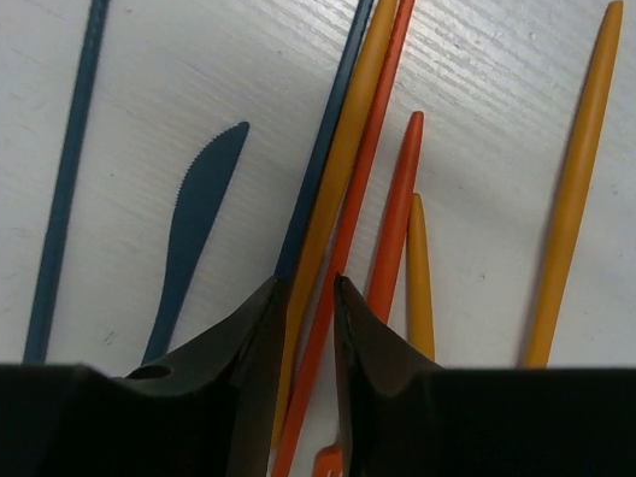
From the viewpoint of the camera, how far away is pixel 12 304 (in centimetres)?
17.7

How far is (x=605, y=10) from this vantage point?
0.138 meters

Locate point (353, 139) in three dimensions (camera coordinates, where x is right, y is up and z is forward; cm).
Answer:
(1.1, 3.2, 14.9)

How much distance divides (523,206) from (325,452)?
122 millimetres

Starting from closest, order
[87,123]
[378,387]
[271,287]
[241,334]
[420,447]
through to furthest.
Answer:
[420,447] < [378,387] < [241,334] < [271,287] < [87,123]

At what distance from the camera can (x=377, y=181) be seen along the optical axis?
0.157 metres

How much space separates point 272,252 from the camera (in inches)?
6.54

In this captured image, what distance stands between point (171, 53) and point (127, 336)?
0.339ft

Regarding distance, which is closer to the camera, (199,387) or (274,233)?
(199,387)

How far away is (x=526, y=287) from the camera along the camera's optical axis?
0.166 metres

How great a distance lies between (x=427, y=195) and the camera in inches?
6.21

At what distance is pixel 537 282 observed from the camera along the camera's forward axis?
6.51 inches

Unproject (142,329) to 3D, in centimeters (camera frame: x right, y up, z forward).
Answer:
(-6.6, -3.4, 17.8)

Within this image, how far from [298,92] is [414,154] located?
0.042 m

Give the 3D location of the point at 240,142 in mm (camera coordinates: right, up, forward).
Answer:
(-25, 31, 155)

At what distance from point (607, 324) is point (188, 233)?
6.10 inches

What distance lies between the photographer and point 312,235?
0.160 m

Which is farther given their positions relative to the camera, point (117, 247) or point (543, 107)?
point (117, 247)

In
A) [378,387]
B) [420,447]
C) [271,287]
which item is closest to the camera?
[420,447]

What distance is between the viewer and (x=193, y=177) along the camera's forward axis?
0.522 ft

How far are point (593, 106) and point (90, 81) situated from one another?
15.8 cm

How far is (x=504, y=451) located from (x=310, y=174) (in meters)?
0.131

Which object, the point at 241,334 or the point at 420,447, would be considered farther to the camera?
the point at 241,334
